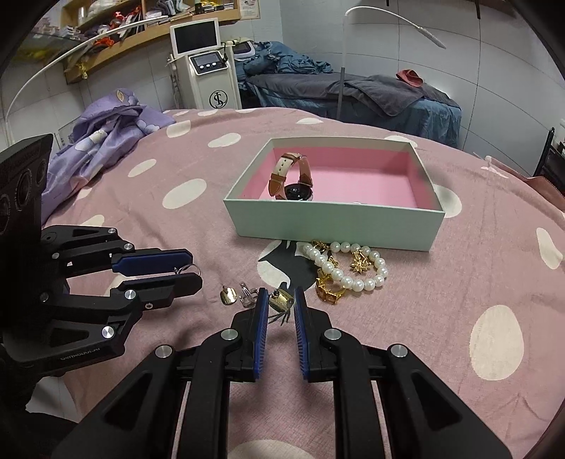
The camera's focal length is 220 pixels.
- the surface at (x=254, y=326) depth estimate: 8.8 centimetres.
- closest between the surface at (x=436, y=215) and the surface at (x=232, y=199): The surface at (x=436, y=215).
- the surface at (x=187, y=319) camera distance: 15.8 centimetres.
- lens-to-surface at (x=384, y=132) distance: 38.6 centimetres.
- 3D dist the surface at (x=173, y=136) to the surface at (x=232, y=199): 44.7 centimetres.
- distance between the surface at (x=187, y=319) and the surface at (x=436, y=215): 22.1 centimetres.
- estimated 3D distance, the surface at (x=384, y=132) to the surface at (x=298, y=215): 35.3 centimetres.
